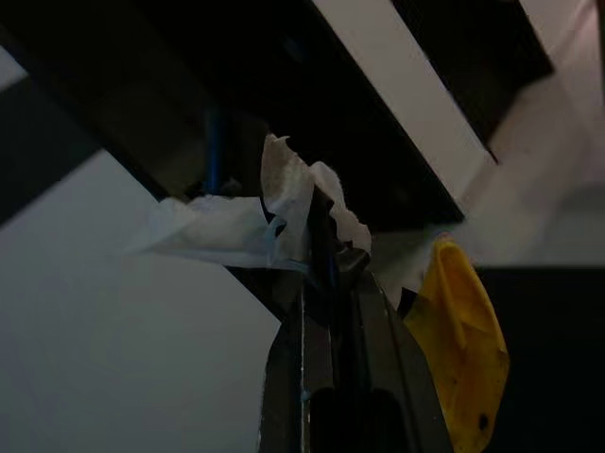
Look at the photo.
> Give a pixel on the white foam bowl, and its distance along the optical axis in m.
not in view
